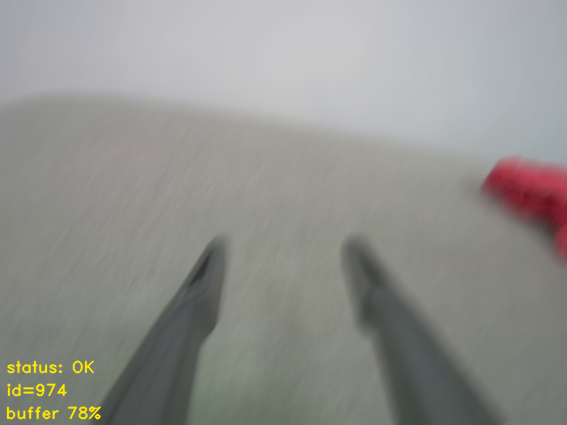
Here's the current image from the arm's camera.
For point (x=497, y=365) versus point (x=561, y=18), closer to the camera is point (x=497, y=365).
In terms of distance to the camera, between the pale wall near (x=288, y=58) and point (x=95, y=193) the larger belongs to the pale wall near (x=288, y=58).
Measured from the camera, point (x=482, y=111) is 52.5 centimeters away.
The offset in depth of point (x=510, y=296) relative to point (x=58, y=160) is -5.0 centimeters.
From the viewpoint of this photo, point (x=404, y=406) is 6.2 centimeters away.
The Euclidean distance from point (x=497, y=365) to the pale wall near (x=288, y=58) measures 46.3 centimeters.
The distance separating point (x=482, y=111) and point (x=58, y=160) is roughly 64.4 centimeters.
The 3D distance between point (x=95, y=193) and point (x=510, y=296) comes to 31.0 centimeters.
